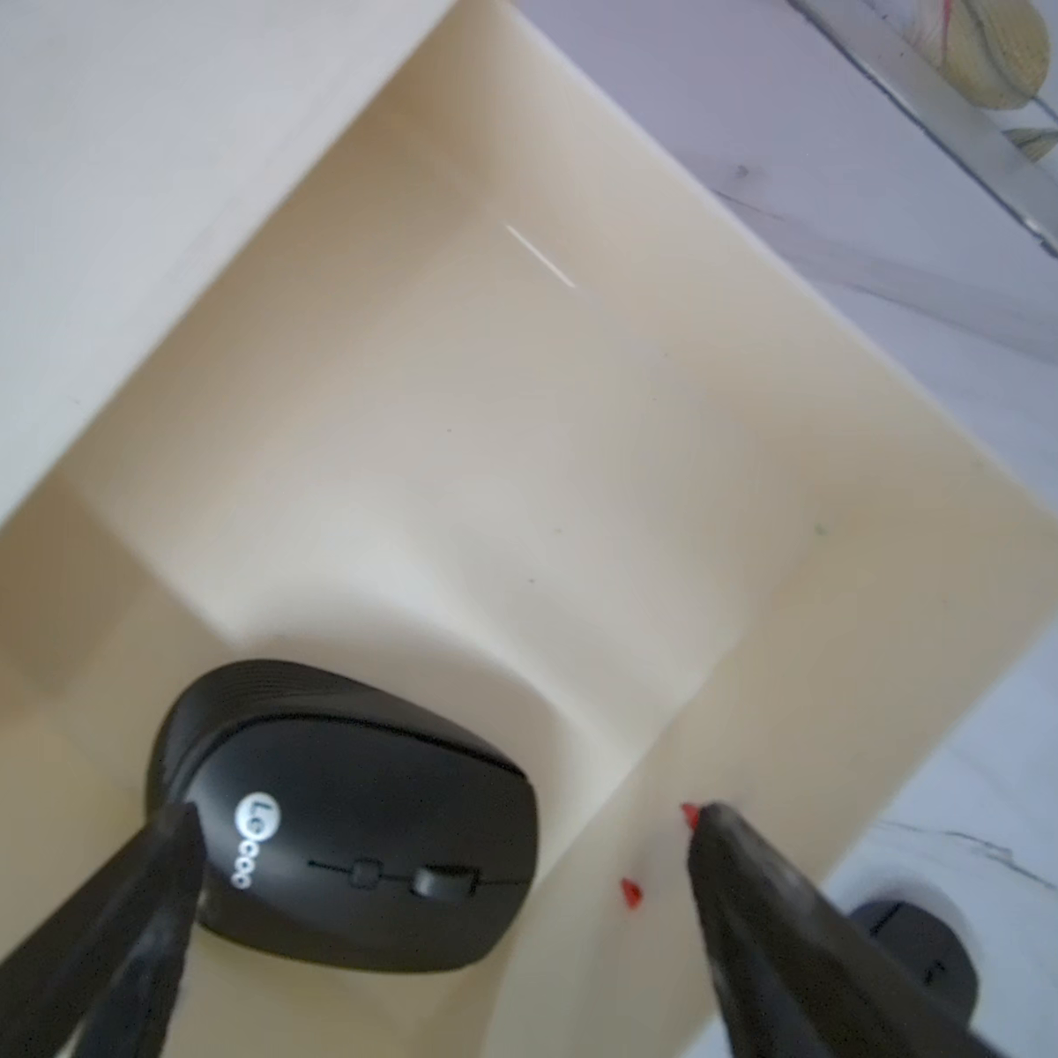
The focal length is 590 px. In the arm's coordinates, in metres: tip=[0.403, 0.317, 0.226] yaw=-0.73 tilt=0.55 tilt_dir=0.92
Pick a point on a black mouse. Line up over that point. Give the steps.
Black mouse: pixel (370, 817)
Where the gripper would land: (456, 739)
Error right in the image ~ -0.020 m
Error up in the image ~ -0.015 m
Image right, in the arm's axes = (cos(yaw), sin(yaw)) = (cos(-0.73), sin(-0.73)) = (0.745, -0.667)
Image up, in the arm's axes = (-sin(yaw), cos(yaw)) = (0.667, 0.745)
Move = error right * image right + error up * image up = -0.020 * (0.745, -0.667) + (-0.015) * (0.667, 0.745) = (-0.025, 0.002) m
New position = tip + move = (0.403, 0.317) + (-0.025, 0.002) = (0.378, 0.319) m
Distance to move = sqrt((-0.025)**2 + 0.002**2) = 0.025 m
Lined up to begin with (within 0.02 m)? 0.025 >= 0.02, so no
